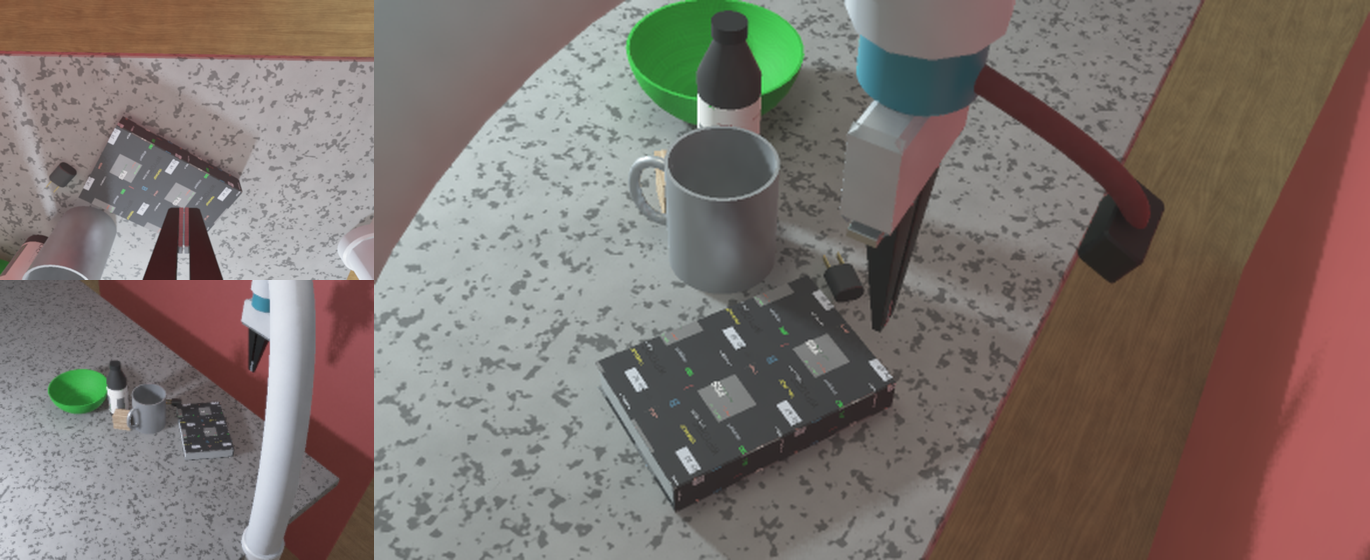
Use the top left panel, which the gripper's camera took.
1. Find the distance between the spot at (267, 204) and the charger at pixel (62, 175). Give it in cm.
30.1 centimetres.
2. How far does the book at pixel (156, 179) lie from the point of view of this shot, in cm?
33.8 centimetres.
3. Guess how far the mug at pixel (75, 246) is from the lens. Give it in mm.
332 millimetres.
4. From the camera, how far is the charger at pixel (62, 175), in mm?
354 millimetres.
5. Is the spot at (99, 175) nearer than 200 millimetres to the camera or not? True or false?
False.
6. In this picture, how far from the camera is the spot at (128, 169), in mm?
331 millimetres.
